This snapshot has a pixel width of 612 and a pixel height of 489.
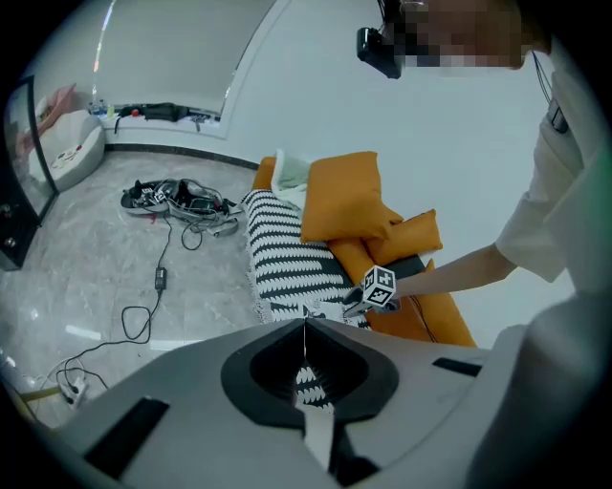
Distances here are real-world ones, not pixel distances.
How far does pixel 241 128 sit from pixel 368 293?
175.9 cm

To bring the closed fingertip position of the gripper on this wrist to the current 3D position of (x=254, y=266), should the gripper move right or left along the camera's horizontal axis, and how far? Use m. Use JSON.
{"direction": "left", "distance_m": 0.206}

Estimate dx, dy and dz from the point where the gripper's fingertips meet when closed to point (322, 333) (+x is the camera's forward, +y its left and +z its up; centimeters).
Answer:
(-2.9, -0.3, -0.2)

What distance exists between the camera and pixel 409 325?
449mm

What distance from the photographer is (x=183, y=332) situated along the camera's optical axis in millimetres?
493

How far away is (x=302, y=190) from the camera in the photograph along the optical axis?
2.563 ft

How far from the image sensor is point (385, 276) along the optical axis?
1.217 ft

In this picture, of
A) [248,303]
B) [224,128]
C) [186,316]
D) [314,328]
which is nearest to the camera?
[314,328]

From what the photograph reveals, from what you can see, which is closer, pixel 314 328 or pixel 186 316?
pixel 314 328

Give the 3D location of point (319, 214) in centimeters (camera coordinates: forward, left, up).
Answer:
(62.3, -6.6, 13.4)

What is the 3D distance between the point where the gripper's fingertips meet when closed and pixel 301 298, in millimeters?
414

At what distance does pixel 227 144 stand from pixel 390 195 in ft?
5.359

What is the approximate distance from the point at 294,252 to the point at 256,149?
144.9 cm

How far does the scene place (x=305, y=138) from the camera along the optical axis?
56.10 inches

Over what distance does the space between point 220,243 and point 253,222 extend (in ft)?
1.249

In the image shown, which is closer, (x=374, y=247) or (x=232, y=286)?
(x=374, y=247)

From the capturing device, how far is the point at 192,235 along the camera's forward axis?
78.9 cm

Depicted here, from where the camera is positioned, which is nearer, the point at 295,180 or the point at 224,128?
the point at 295,180

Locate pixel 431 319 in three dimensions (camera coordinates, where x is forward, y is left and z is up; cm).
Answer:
(39.6, -46.8, -27.6)

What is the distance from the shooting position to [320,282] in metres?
0.578

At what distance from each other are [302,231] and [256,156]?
1.385m

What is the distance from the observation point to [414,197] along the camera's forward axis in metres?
0.635

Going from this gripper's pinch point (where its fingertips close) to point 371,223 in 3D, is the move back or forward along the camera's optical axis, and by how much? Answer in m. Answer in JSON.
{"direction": "forward", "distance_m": 0.414}

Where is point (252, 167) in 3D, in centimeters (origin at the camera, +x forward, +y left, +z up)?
(157.0, 62.3, 93.5)

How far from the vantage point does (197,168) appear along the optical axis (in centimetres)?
116.7

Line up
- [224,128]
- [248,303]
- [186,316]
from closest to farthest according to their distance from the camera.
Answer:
1. [186,316]
2. [248,303]
3. [224,128]

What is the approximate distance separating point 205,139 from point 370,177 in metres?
1.648
